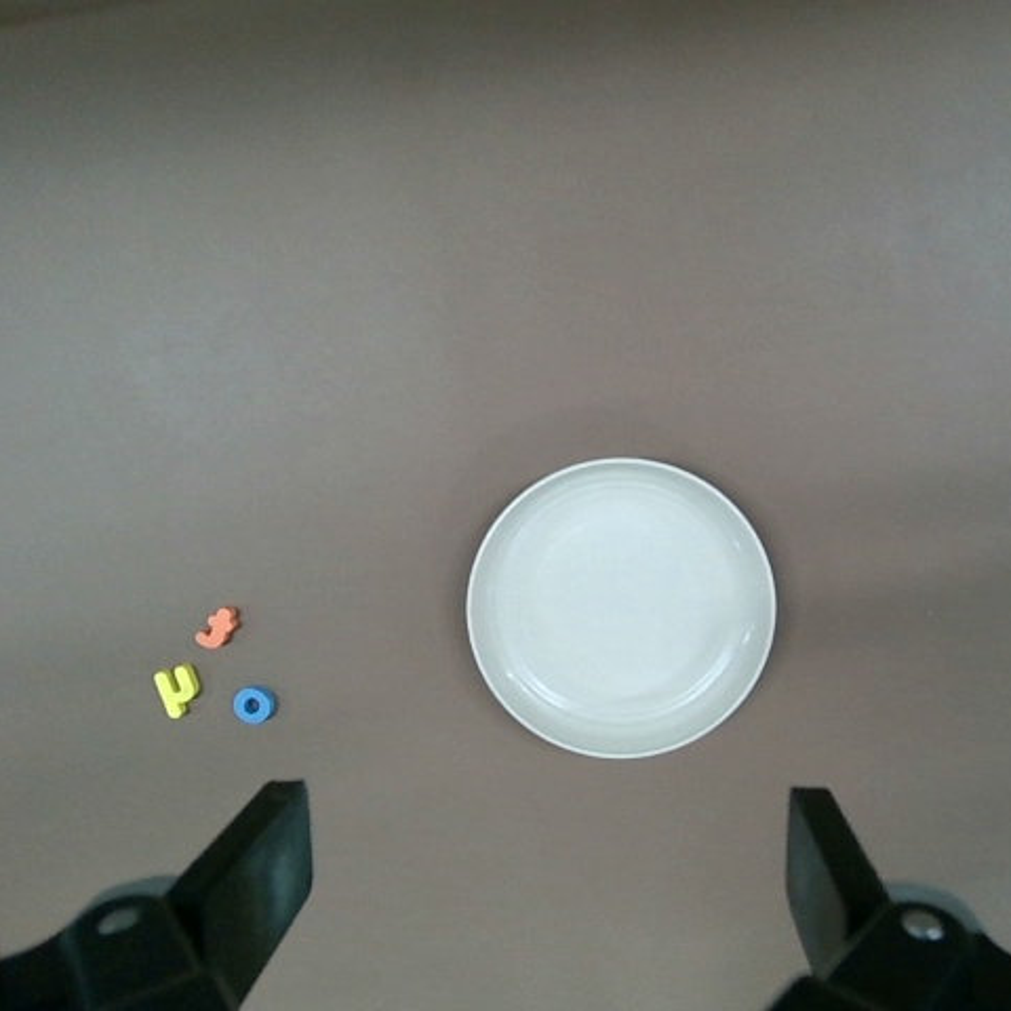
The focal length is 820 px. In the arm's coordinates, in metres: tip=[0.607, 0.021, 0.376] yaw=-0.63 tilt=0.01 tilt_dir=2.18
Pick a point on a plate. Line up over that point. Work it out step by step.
Plate: at (620, 584)
Going straight down, the gripper lands at: (594, 536)
Gap right in the image ≈ 0.016 m
Gap up in the image ≈ -0.033 m
Image right, in the arm's axes = (cos(yaw), sin(yaw)) = (cos(-0.63), sin(-0.63)) = (0.808, -0.589)
Image up, in the arm's axes = (-sin(yaw), cos(yaw)) = (0.589, 0.808)
Move = gap right × image right + gap up × image up = 0.016 × (0.808, -0.589) + (-0.033) × (0.589, 0.808) = (-0.007, -0.036) m
New position = tip + move = (0.607, 0.021) + (-0.007, -0.036) = (0.600, -0.015) m
Distance to move = √((-0.007)² + (-0.036)²) = 0.037 m
Lined up to begin with (within 0.02 m)? 0.037 ≥ 0.02, so no
